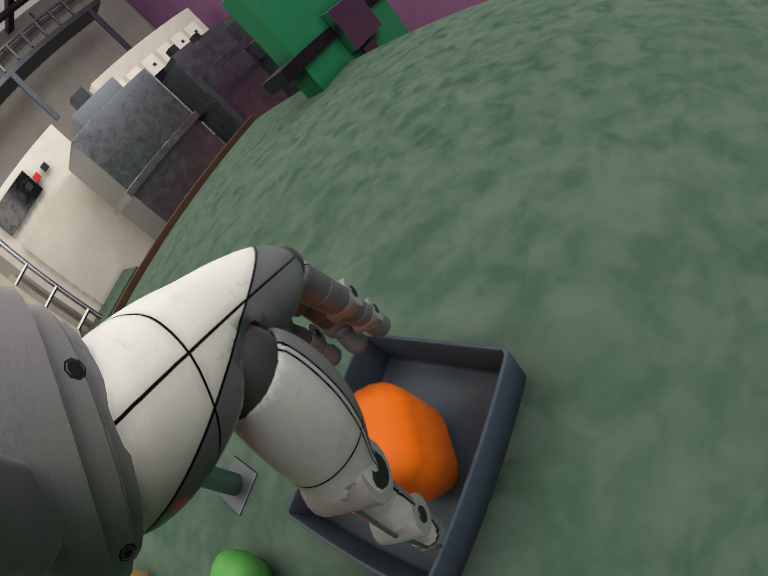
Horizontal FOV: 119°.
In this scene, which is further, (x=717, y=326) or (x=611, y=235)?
(x=611, y=235)

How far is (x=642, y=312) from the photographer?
0.665 feet

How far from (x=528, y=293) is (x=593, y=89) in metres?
0.287

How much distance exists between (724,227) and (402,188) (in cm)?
35.4

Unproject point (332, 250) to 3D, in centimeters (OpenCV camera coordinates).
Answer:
(-6.5, -4.7, 45.9)

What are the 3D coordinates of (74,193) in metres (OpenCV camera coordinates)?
(-2.175, -0.664, 1.900)

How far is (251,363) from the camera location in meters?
0.079

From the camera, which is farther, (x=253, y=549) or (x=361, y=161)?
(x=361, y=161)

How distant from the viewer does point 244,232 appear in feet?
2.292

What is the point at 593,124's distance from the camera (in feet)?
1.040

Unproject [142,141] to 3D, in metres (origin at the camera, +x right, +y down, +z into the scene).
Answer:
(-1.378, -0.836, 1.683)

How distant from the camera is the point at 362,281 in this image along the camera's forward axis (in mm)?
390

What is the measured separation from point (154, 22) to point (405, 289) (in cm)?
589.3

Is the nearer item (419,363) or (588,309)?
(588,309)

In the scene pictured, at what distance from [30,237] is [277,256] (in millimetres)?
2830

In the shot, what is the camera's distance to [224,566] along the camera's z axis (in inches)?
8.55

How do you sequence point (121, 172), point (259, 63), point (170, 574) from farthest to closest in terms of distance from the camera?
point (259, 63), point (121, 172), point (170, 574)

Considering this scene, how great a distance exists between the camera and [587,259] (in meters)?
0.249

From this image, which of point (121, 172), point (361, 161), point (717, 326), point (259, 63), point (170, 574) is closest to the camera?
point (717, 326)

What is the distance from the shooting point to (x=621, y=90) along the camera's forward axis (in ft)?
1.041

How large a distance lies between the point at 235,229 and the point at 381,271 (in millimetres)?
496

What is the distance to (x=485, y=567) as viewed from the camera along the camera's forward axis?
0.172m

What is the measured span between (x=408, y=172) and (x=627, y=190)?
276 millimetres
